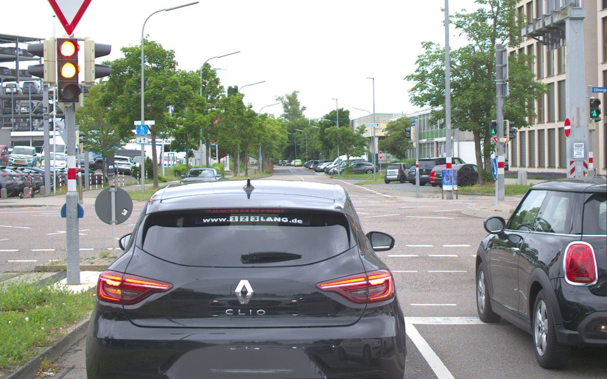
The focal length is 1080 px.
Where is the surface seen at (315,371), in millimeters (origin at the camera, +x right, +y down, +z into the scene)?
(71, 916, 5372)

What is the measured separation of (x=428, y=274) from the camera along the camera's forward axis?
51.2ft

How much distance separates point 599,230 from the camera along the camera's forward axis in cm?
781

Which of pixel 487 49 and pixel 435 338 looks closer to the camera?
pixel 435 338

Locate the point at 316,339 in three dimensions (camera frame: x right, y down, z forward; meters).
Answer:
(0.07, 0.75, 5.28)

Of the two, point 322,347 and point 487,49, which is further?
point 487,49

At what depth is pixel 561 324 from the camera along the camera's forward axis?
25.3ft

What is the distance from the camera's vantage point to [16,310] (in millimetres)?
10583

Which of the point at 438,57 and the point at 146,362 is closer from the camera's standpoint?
the point at 146,362

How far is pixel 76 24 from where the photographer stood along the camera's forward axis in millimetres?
13732

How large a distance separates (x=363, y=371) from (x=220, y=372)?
711 millimetres

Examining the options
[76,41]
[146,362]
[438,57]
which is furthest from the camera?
[438,57]

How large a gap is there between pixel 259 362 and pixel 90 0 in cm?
923

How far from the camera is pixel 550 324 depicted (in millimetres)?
8023

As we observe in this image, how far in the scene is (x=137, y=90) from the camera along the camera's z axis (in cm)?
5490

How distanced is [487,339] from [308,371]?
474cm

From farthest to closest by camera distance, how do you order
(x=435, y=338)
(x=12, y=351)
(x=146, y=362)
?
(x=435, y=338) > (x=12, y=351) > (x=146, y=362)

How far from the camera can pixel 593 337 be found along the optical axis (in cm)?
757

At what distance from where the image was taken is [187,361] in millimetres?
5309

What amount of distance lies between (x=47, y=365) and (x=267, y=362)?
3046 mm

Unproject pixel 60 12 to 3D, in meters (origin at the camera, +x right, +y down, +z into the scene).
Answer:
(-3.05, -2.18, 13.72)

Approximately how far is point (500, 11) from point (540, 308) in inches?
2030

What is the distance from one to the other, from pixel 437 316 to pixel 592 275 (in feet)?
12.2
